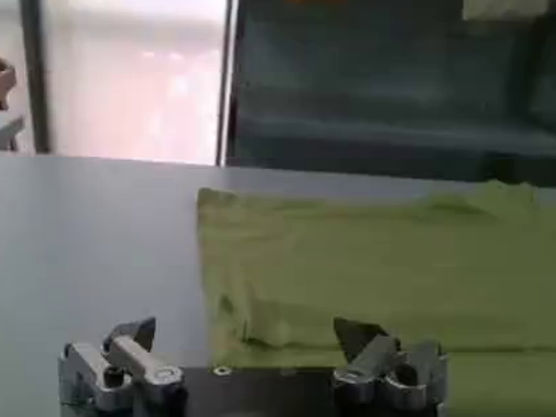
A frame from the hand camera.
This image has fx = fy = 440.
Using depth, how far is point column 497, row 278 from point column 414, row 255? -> 6.7 centimetres.
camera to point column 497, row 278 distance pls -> 39.8 centimetres.
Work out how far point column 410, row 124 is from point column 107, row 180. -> 91.6 centimetres.
